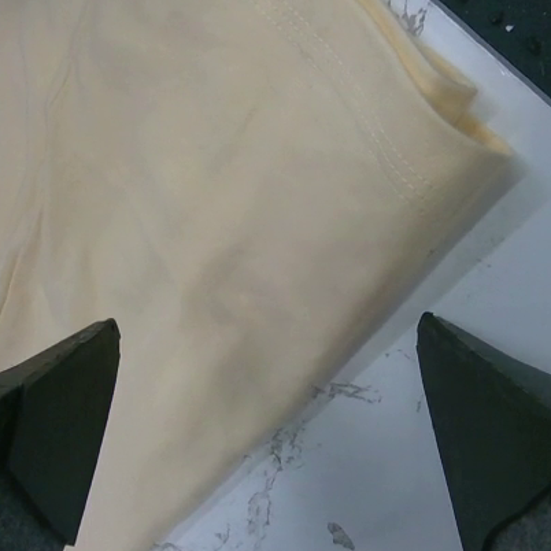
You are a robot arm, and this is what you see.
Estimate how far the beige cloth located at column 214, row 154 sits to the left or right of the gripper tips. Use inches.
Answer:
0.7 in to the left
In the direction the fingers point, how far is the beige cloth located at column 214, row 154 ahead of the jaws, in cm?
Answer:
6.6 cm
